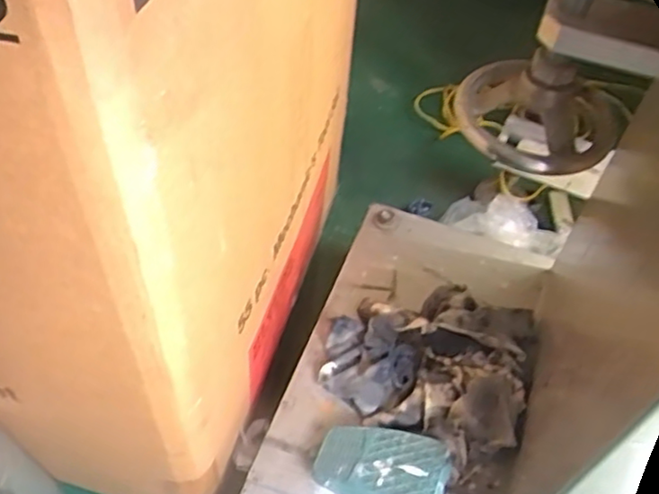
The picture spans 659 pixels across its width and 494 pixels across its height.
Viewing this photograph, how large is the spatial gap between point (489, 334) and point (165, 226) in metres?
0.379

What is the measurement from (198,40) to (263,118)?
0.133 m

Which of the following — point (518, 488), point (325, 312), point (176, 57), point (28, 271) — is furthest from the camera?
point (325, 312)

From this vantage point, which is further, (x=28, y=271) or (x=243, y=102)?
(x=243, y=102)

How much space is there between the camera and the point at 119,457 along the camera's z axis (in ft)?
1.847

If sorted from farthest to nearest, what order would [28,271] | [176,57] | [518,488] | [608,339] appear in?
[608,339], [518,488], [28,271], [176,57]

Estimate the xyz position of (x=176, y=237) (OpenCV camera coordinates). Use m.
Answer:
(-0.082, -0.005, 0.358)

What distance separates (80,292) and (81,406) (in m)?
0.164

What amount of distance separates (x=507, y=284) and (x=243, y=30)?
0.463 m

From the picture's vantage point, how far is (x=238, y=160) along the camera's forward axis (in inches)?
16.36

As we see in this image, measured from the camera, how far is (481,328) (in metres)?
0.630

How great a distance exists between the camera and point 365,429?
1.973ft

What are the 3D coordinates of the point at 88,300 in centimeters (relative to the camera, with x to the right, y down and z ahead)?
(-13.2, 2.9, 36.3)

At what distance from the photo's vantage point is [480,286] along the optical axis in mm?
730

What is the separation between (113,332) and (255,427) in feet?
1.242

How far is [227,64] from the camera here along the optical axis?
1.157ft

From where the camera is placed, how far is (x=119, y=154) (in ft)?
0.916

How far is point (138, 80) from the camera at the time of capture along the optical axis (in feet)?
0.865

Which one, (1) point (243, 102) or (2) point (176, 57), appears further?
(1) point (243, 102)

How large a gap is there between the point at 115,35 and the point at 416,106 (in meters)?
0.914

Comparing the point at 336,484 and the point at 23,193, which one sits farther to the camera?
the point at 336,484

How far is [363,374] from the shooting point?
650mm

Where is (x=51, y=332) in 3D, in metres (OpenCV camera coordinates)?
(-0.169, 0.052, 0.403)
